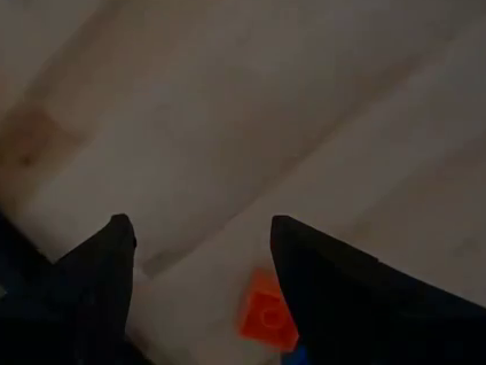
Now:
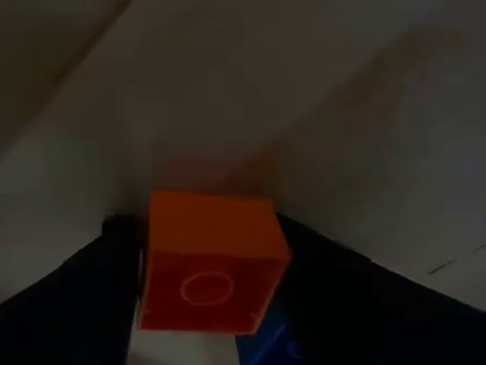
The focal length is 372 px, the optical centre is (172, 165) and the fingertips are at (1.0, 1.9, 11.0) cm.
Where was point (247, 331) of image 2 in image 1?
[288, 348]
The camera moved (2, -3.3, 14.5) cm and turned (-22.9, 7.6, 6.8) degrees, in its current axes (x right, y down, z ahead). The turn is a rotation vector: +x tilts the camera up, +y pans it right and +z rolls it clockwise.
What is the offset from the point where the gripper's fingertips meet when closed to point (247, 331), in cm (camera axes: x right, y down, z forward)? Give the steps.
In image 1: (288, 348)
Lens distortion: small
Without the rotation = (288, 348) rotated by (22.9, -7.6, -6.8) degrees = (237, 174)
Shift in y = 174 - 331 = -157 px
Pixels from centre = 174 - 165 = 9 px
Depth = (focal length × move down - pixels from centre × move ahead) / shift = (372 × (-3.3) - 9 × 14.5) / (-157) = (-1227.6 - 130.5) / (-157) = -1358.1 / (-157) = 8.7 cm
Right of the camera = (x - centre x) × depth / focal length = (247 - 172) × 8.7 / 372 = 1.8 cm
Down from the camera = (y - centre y) × depth / focal length = (331 - 165) × 8.7 / 372 = 3.9 cm
Offset = (right, down, depth) - fingertips = (1.8, 3.9, 8.7) - (1.0, 1.9, 11.0) = (0.8, 2.0, -2.3) cm
Between the fingers? maybe
